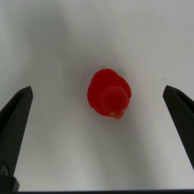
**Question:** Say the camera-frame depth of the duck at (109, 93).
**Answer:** 6.7 in

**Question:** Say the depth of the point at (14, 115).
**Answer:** 3.4 in

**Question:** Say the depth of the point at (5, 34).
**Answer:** 8.2 in

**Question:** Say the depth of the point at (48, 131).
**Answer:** 7.6 in

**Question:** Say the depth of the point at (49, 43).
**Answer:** 8.3 in

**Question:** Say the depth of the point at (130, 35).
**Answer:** 8.6 in

